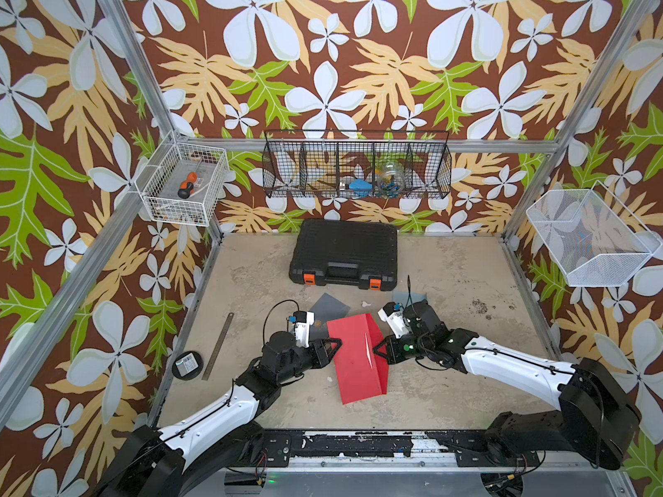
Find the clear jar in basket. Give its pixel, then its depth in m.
(390, 177), 0.997 m
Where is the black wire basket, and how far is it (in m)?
(320, 163), 0.983 m
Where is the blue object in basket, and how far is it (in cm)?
(361, 188), 95.9 cm
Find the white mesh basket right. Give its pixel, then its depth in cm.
(594, 240), 82.5 cm
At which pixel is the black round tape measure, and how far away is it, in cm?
(187, 364), 87.8 cm
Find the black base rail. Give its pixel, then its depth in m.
(321, 448), 0.765 m
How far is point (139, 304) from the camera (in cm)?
80.3
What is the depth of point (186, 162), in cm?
93.8
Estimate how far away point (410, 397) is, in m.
0.843
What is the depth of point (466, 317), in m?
0.999
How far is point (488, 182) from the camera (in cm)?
108.4
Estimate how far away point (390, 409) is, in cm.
82.5
